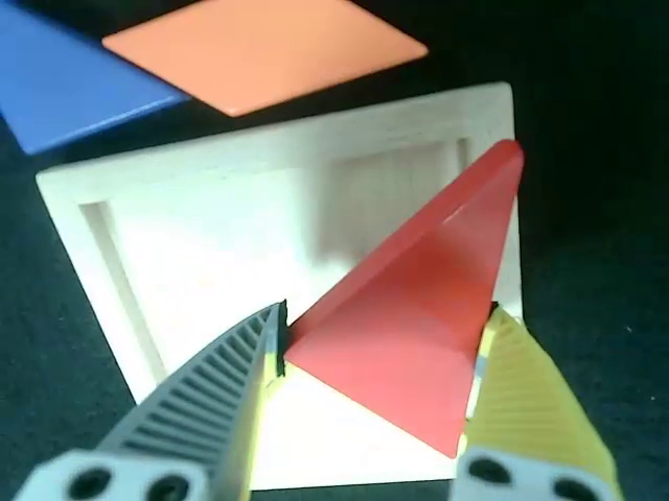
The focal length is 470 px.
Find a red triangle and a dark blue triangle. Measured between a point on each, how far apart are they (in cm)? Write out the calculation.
Red triangle: pixel (418, 313), depth: about 10.8 cm
Dark blue triangle: pixel (63, 94), depth: about 11.8 cm
Gap in the image plane: about 10.1 cm
Depth gap = 11.8 - 10.8 = 1.0 cm
Straight-line distance = sqrt(gap in the image plane^2 + depth gap^2) = sqrt(10.1^2 + 1.0^2) = 10.1 cm
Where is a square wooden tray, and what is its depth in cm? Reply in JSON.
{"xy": [272, 141], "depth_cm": 12.1}
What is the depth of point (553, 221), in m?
0.13
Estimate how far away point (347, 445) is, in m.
0.16
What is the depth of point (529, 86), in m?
0.12
